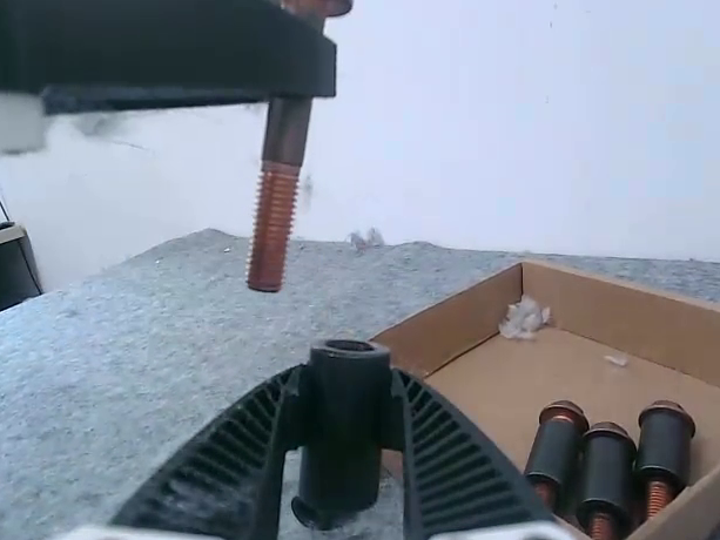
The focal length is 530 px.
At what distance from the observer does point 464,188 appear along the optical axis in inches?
18.73

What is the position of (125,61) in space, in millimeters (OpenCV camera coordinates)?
(-34, -30, 78)

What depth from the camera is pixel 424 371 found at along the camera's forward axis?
303 mm

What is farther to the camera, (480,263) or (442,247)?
(442,247)

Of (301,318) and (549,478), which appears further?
(301,318)

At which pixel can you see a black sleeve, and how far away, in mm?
(343,419), 116 mm

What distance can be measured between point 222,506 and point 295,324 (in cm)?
32.8

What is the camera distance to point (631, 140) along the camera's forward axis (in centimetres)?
38.1

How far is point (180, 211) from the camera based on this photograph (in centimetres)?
75.4

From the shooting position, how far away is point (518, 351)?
0.306 meters

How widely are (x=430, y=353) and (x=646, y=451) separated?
12.6cm

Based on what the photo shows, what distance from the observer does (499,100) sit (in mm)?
426

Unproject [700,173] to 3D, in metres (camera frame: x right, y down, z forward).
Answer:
(0.237, -0.068, 0.363)

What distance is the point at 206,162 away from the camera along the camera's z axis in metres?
0.678

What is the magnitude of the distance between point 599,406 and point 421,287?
0.648ft

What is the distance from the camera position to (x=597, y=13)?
0.362 meters

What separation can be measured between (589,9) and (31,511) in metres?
0.450
